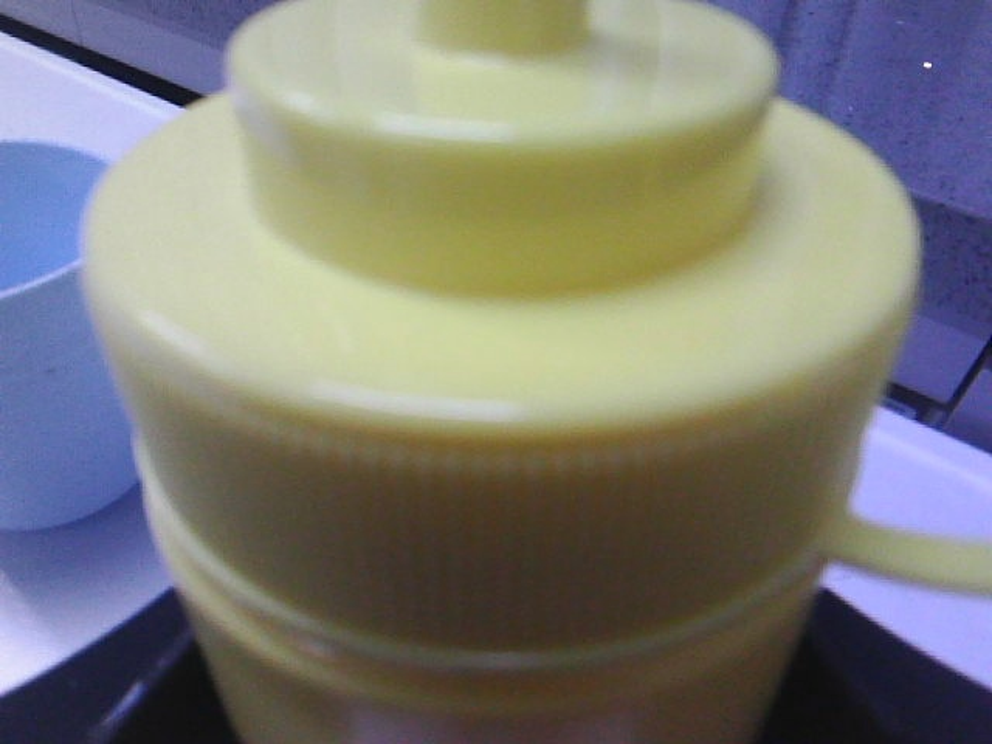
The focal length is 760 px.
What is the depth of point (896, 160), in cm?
30.6
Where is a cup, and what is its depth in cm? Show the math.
Location: (67, 464)
Edge pixels: (68, 148), (68, 521)
Apparent span = 521 - 148 = 373 px
Physical span: about 10.0 cm
Depth = focal length * physical span / apparent span = 760 * 10.0 / 373 = 20.4 cm
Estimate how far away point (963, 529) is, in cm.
29.1
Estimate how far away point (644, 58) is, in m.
0.092
